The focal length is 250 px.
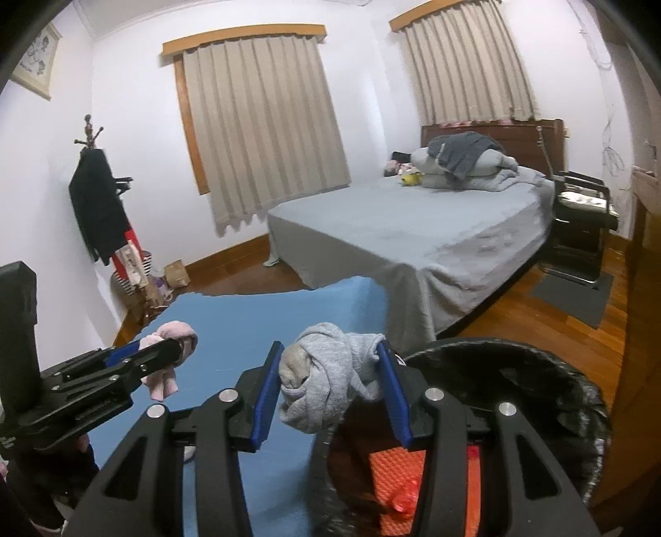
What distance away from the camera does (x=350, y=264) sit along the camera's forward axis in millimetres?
1071

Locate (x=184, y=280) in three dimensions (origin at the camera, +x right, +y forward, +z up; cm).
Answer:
(-145.6, 223.0, 1.0)

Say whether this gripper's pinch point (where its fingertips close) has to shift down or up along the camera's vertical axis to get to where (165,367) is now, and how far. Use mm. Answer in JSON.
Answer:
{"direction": "down", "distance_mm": 23}

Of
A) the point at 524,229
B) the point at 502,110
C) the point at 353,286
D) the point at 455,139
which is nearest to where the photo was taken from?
the point at 353,286

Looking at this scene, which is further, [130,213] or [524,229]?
[130,213]

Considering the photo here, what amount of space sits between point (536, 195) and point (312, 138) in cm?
223.4

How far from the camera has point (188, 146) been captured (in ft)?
6.329

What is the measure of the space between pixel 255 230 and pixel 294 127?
119.1cm

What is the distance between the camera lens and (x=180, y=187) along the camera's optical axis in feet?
6.739

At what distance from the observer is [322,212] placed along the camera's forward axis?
1.509 metres

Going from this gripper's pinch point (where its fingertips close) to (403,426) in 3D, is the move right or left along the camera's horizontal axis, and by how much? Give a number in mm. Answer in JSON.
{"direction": "right", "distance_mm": 20}

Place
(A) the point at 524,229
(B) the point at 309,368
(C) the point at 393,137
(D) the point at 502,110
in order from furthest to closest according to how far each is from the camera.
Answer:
(C) the point at 393,137 → (D) the point at 502,110 → (A) the point at 524,229 → (B) the point at 309,368

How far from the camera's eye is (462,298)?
86.5 centimetres

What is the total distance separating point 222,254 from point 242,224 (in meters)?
0.378

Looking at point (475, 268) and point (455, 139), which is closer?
point (475, 268)

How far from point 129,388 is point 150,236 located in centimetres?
263.1

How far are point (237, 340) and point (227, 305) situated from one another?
0.171m

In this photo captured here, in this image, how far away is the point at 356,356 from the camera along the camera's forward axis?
112 mm

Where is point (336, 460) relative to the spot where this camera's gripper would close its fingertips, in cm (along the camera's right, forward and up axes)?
(0.5, 9.1, -15.3)

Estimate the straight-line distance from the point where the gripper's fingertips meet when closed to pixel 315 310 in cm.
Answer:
37.8

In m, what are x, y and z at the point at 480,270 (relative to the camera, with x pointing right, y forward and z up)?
(0.602, 0.900, 0.044)

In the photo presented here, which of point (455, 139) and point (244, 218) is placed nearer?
point (455, 139)

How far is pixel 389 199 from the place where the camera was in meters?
1.547

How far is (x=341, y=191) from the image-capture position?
7.115ft

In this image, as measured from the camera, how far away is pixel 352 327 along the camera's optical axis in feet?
1.458

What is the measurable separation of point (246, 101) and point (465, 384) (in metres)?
2.780

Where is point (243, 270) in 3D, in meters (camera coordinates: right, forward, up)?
(-0.825, 2.292, 0.106)
